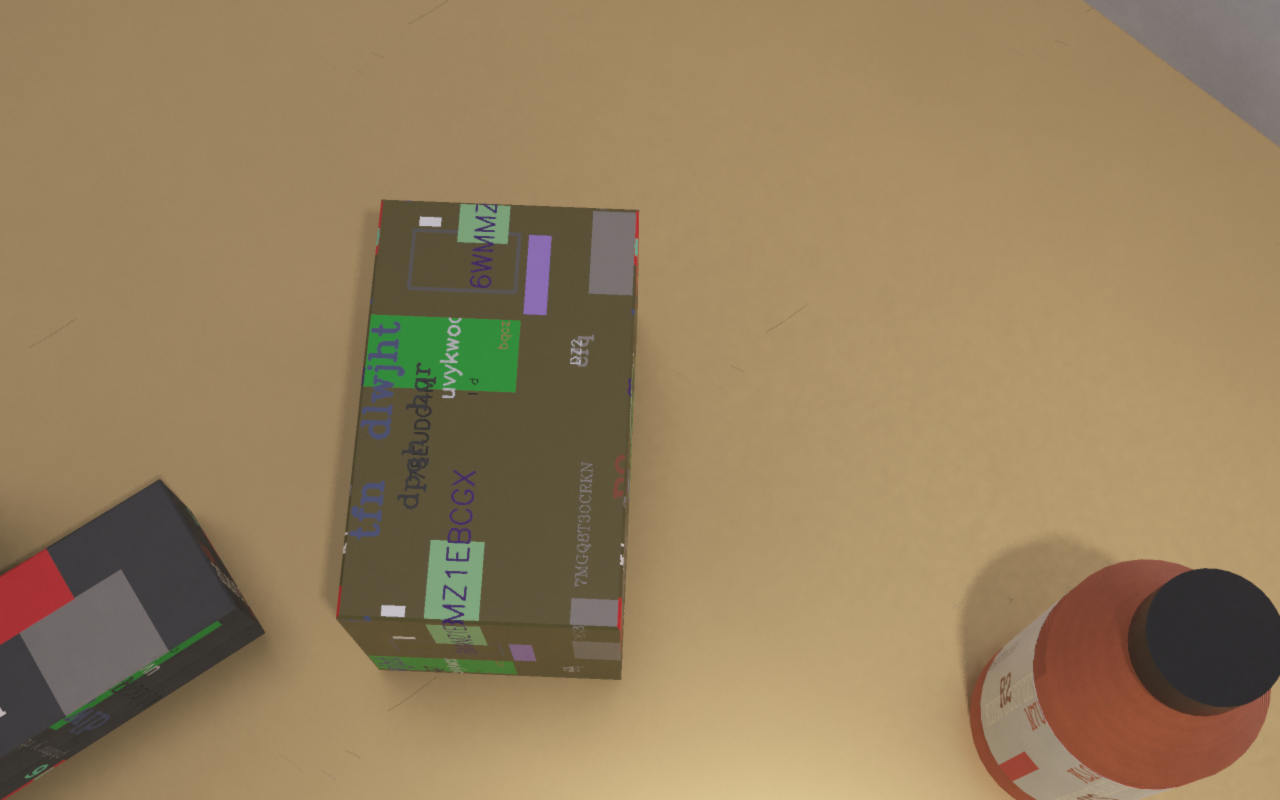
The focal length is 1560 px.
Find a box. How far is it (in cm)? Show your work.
Location: (494, 441)
Edges: (477, 673), (498, 204)
Apparent span = √((498 - 477)² + (673 - 204)²) = 469 px
Real span ≈ 13.2 cm
Distance = focal length · real span / apparent span = 1560 · 13.2 / 469 = 43.9 cm
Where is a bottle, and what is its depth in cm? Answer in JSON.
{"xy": [1129, 685], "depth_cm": 34.7}
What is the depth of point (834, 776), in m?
0.445
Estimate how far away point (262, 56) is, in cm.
52.5
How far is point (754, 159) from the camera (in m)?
0.513
